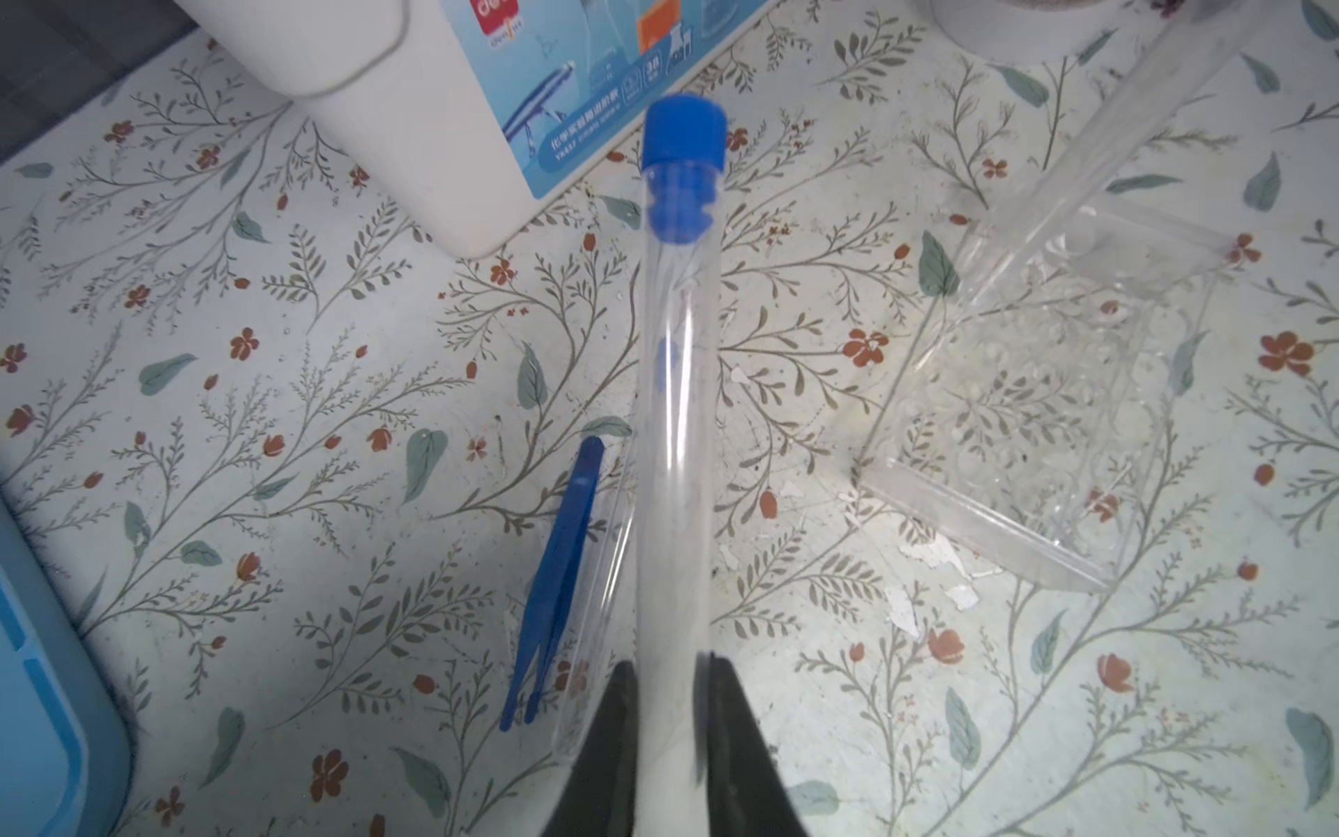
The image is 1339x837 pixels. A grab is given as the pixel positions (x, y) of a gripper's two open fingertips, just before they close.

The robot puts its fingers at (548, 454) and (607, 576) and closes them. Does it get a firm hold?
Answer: No

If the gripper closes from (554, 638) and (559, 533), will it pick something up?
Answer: No

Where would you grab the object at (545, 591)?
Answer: [[524, 562], [598, 581]]

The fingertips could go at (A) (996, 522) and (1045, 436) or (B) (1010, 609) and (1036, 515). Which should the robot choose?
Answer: B

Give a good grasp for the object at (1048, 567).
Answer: [[939, 558], [976, 488]]

